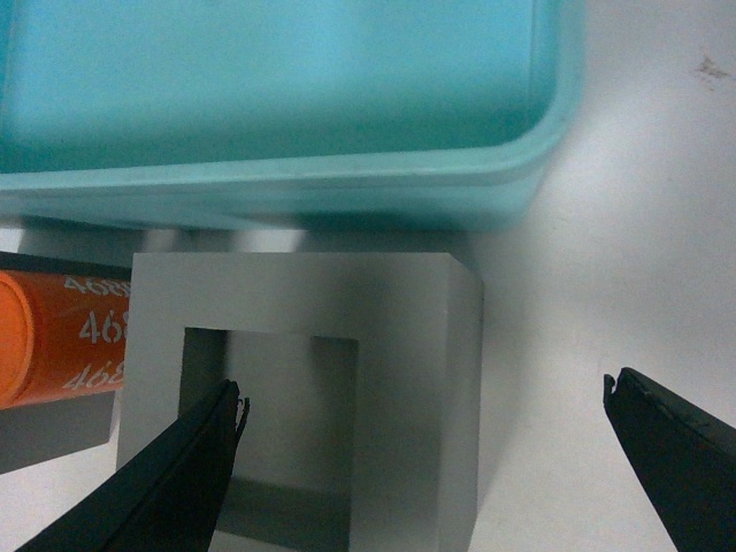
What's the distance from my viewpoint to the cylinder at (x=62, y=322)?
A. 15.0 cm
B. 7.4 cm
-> A
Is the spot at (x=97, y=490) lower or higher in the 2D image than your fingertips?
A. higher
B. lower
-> B
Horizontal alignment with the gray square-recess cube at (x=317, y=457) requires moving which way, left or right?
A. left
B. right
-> A
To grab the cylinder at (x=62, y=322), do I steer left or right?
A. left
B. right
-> A
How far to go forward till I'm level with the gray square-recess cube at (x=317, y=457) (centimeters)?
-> 0.9 cm
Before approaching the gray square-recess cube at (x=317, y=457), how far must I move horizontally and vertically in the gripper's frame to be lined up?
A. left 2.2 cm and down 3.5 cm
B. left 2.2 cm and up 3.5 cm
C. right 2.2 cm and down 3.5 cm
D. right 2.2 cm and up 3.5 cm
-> A
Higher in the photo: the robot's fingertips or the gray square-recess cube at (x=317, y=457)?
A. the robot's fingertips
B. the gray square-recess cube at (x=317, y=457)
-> A
